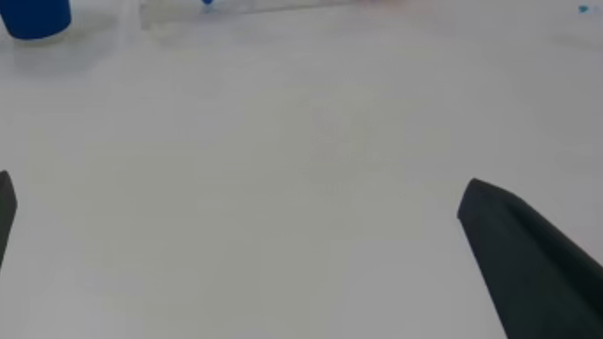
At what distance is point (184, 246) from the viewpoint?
0.301m

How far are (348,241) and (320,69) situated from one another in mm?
179

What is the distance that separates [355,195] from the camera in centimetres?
34.0

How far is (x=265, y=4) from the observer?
532mm

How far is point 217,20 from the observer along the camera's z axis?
514 mm

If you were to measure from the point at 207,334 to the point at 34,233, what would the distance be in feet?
0.406

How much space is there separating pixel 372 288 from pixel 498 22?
309 mm

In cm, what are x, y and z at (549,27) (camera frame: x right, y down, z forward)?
(19.0, -11.0, 50.4)

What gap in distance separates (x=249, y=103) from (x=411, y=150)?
0.117m

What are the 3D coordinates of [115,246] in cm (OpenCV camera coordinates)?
(-10.2, 4.2, 29.9)

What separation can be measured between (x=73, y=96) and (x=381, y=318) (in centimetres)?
28.5

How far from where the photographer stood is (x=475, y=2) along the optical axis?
54.2 cm

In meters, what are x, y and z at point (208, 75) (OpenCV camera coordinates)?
(-0.072, -0.073, 0.443)

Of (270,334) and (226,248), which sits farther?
(226,248)

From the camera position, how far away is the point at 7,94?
0.418 metres

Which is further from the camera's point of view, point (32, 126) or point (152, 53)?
point (152, 53)

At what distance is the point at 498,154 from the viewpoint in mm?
373

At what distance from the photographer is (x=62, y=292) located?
0.272 metres

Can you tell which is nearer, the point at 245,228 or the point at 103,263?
the point at 103,263

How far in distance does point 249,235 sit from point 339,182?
6.8cm

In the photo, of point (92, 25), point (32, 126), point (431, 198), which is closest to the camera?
point (431, 198)

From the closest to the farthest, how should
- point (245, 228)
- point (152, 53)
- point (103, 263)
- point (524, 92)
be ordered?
point (103, 263) < point (245, 228) < point (524, 92) < point (152, 53)

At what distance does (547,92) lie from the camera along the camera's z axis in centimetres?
42.8
